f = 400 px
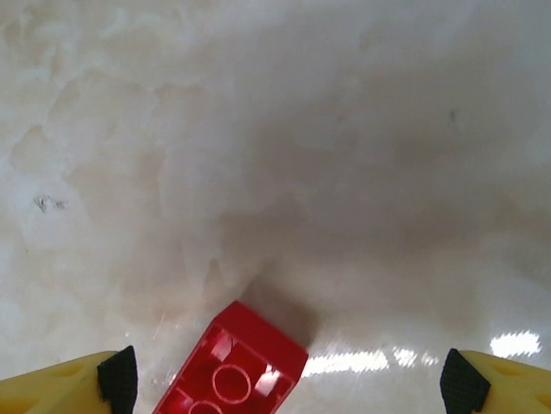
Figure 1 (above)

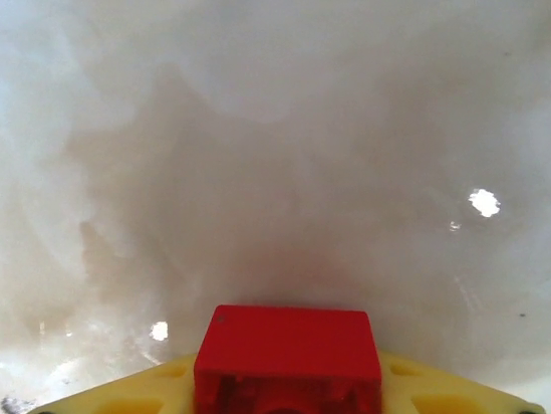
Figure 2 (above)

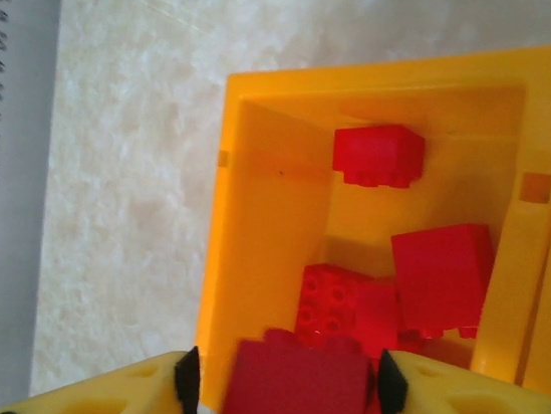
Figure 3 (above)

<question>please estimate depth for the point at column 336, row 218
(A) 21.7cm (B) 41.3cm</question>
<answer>(A) 21.7cm</answer>
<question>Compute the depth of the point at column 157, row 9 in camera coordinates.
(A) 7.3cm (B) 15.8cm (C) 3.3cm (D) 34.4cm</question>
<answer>(D) 34.4cm</answer>
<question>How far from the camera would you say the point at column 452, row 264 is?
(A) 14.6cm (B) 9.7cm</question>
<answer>(A) 14.6cm</answer>
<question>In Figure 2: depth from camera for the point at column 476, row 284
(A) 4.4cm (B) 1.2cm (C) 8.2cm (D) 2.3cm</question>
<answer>(C) 8.2cm</answer>
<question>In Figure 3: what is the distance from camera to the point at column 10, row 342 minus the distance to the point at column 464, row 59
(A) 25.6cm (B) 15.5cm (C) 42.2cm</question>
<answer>(C) 42.2cm</answer>
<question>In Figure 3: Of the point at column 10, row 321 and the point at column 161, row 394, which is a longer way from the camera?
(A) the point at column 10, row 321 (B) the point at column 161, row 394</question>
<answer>(A) the point at column 10, row 321</answer>
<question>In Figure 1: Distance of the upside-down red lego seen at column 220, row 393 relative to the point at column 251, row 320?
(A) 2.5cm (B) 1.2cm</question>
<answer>(A) 2.5cm</answer>
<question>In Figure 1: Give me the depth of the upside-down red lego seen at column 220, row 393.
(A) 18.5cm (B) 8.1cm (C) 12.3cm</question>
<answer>(C) 12.3cm</answer>
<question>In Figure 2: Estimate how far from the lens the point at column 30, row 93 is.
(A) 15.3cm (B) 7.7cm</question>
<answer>(B) 7.7cm</answer>
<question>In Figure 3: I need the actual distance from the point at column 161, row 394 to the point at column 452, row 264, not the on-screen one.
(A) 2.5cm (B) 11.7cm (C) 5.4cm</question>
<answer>(B) 11.7cm</answer>
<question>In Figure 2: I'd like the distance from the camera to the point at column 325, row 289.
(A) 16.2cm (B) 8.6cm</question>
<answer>(B) 8.6cm</answer>
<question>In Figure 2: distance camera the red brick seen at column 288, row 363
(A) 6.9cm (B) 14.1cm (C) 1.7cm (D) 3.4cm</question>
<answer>(A) 6.9cm</answer>
